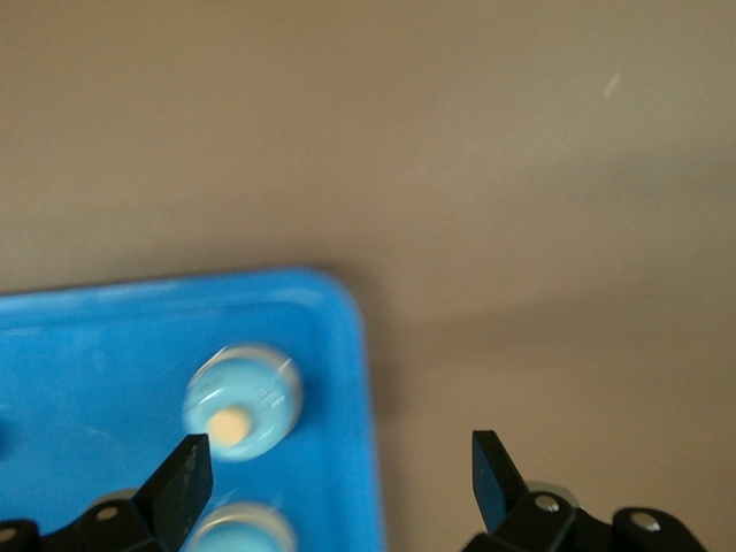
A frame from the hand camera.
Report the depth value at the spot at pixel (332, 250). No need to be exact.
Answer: about 0.26 m
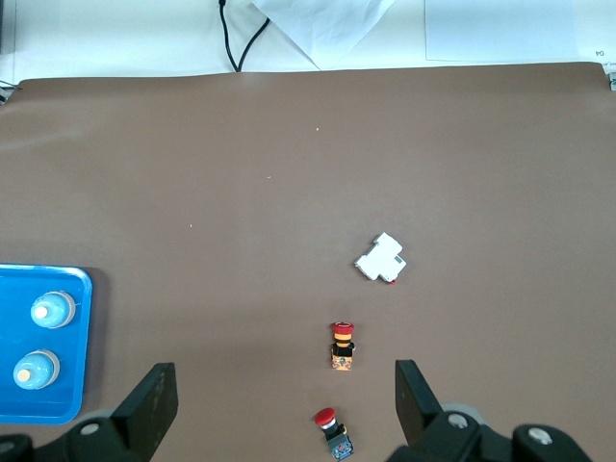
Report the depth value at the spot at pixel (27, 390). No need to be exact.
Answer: about 0.65 m
